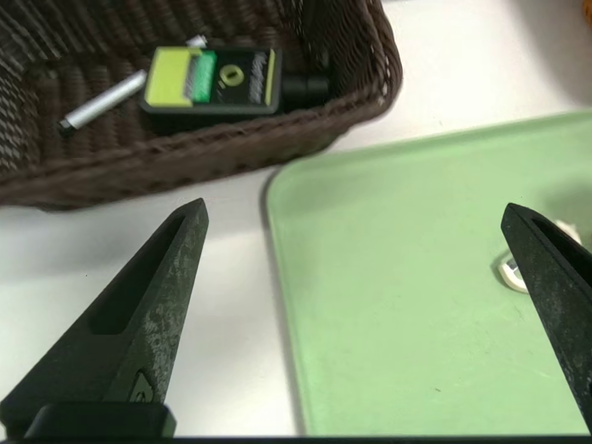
please estimate depth for the surface at x=483, y=47
Answer in centimetres.
Answer:
35.9 centimetres
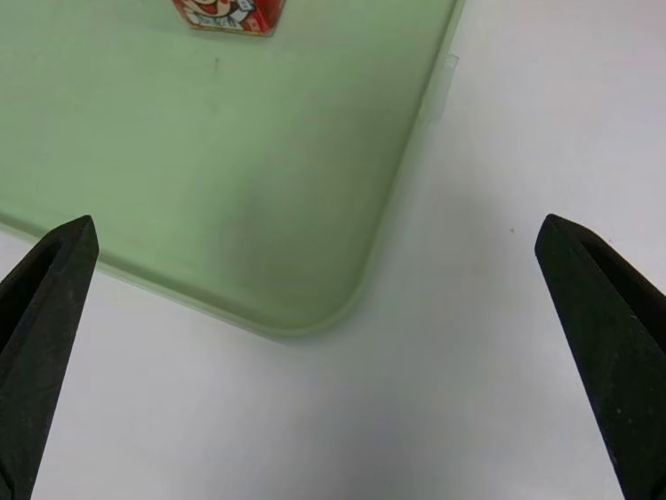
please estimate depth for the surface at x=605, y=301
Answer in centimetres.
Answer:
9.6 centimetres
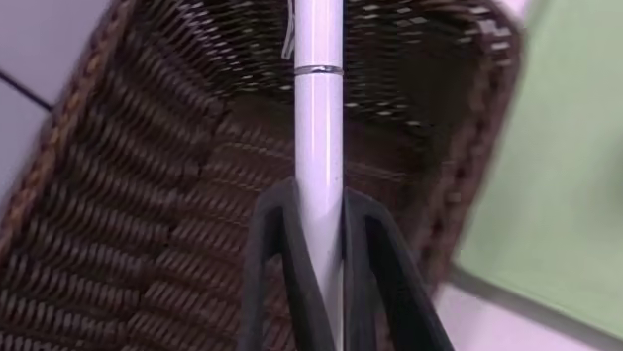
please estimate depth for the surface at x=529, y=302
Answer in centimetres.
Answer:
31.8 centimetres
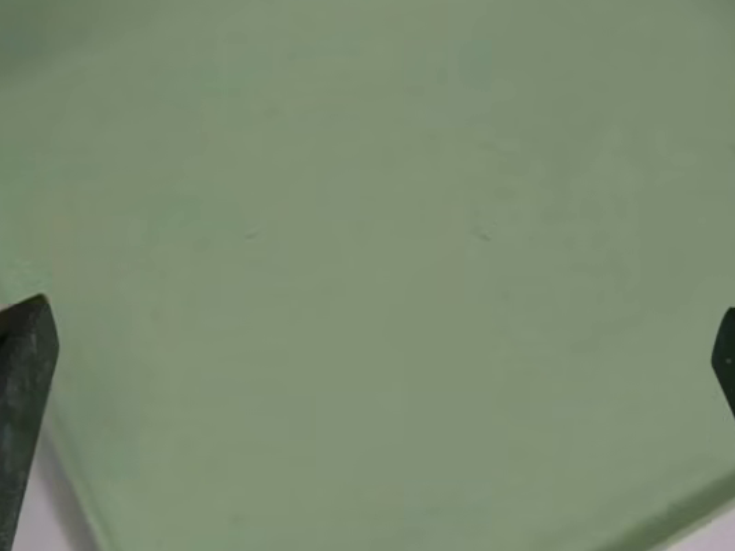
please estimate depth for the surface at x=311, y=0
Answer in centimetres.
Answer:
31.9 centimetres
